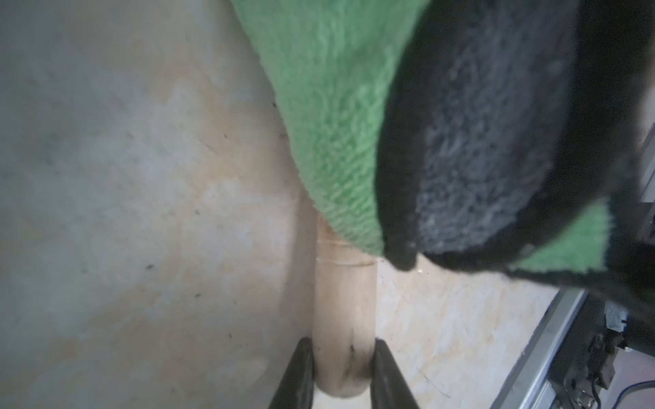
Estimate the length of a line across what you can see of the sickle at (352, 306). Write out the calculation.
True span ~ 2.2 cm
Opposite edges: (313, 305), (376, 308)
Span in the image = sqrt((376 - 313)**2 + (308 - 305)**2) = 63 px
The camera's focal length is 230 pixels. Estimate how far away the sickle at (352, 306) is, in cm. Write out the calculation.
Depth = focal length * true span / span in the image = 230 * 2.2 / 63 = 8.0 cm
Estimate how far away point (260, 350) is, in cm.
8.5
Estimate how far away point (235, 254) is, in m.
0.079
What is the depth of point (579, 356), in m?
0.185
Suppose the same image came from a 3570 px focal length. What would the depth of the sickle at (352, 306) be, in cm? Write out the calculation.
Depth = focal length * true span / span in the image = 3570 * 2.2 / 63 = 124.7 cm
